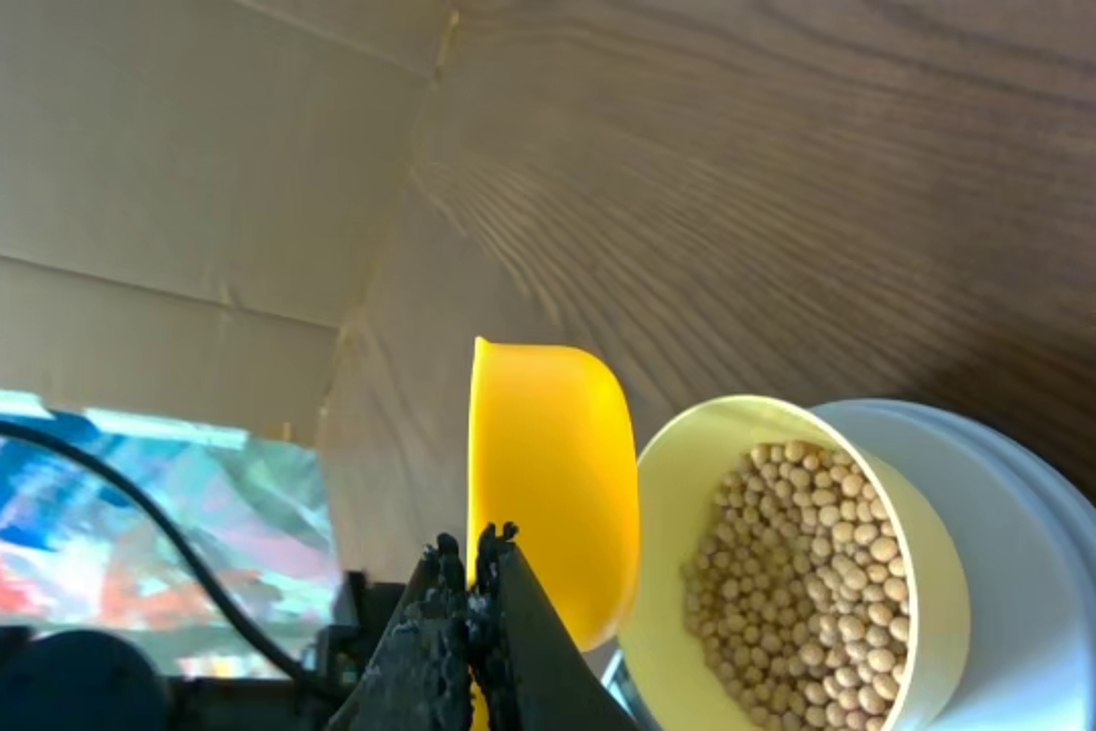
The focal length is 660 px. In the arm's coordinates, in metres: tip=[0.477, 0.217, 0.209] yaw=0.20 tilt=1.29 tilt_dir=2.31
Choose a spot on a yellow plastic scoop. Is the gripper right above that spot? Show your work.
Yellow plastic scoop: pixel (551, 437)
Spot straight below the gripper: (1060, 674)
Error right in the picture ≈ 0.004 m
Error up in the picture ≈ 0.029 m
Picture right, in the arm's axes = (cos(yaw), sin(yaw)) = (cos(0.20), sin(0.20)) = (0.980, 0.199)
Picture up, in the arm's axes = (-sin(yaw), cos(yaw)) = (-0.199, 0.980)
Move = error right × picture right + error up × picture up = 0.004 × (0.980, 0.199) + 0.029 × (-0.199, 0.980) = (-0.002, 0.029) m
New position = tip + move = (0.477, 0.217) + (-0.002, 0.029) = (0.475, 0.246) m
Length of the move = √((-0.002)² + 0.029²) = 0.029 m
Lined up (within 0.02 m)? 0.029 ≥ 0.02, so no
